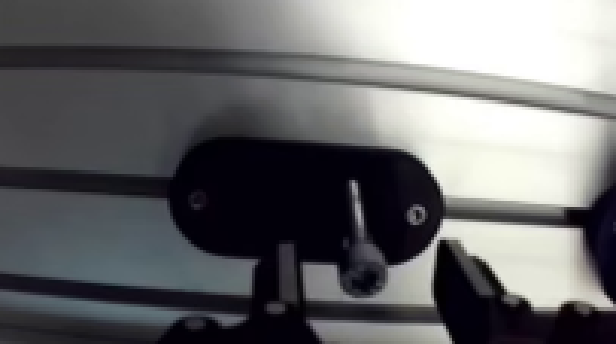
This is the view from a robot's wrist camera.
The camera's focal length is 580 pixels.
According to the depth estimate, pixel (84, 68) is twenty centimetres from the camera.
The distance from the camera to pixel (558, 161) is twenty-two centimetres.
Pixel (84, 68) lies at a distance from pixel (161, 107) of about three centimetres.
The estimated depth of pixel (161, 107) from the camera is twenty-one centimetres.
